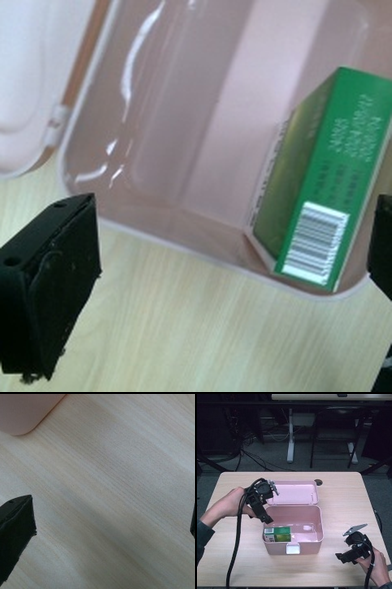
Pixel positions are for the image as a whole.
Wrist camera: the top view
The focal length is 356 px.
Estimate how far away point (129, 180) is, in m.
0.29
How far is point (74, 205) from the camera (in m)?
0.09
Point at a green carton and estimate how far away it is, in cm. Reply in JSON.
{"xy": [322, 185], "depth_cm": 15.0}
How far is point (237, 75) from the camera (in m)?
0.29
